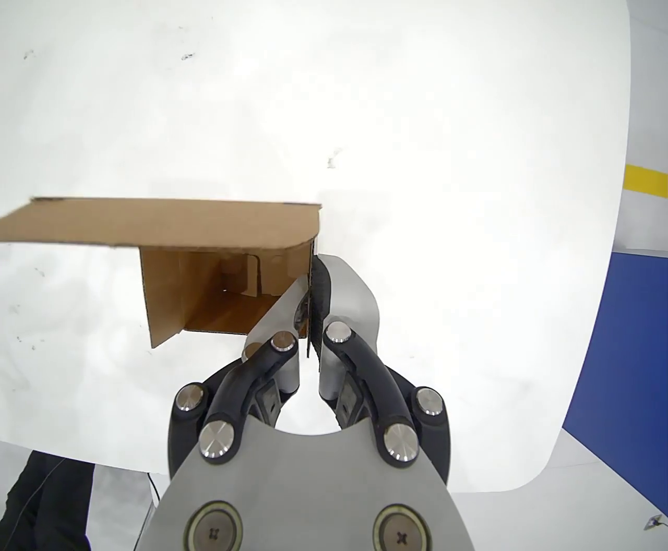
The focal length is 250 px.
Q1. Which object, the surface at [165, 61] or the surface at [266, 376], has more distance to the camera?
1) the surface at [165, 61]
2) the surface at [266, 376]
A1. 1

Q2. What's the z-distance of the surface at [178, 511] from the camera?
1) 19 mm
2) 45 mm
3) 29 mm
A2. 2

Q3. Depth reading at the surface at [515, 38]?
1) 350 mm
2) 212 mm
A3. 2

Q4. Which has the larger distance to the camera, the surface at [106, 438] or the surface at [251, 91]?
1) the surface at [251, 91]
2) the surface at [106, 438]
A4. 2

